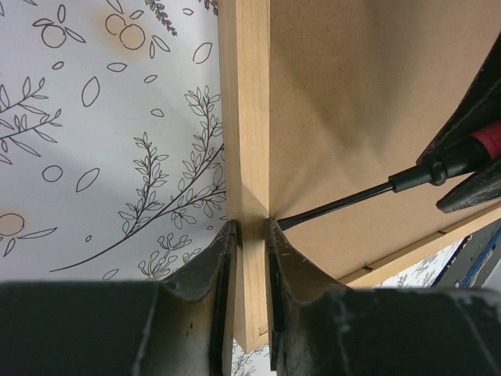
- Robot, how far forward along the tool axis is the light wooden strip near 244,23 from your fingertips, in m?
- ~0.040 metres
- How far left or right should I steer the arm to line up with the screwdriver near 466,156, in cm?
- right: 9.7 centimetres
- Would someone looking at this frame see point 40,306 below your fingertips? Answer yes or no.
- yes
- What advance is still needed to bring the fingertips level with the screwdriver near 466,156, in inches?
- ~0.7 inches
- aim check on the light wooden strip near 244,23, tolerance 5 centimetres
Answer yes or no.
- no
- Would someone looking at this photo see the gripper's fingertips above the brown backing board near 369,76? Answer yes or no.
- no
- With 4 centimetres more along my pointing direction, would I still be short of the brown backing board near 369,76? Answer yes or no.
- yes
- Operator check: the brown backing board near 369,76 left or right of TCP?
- right
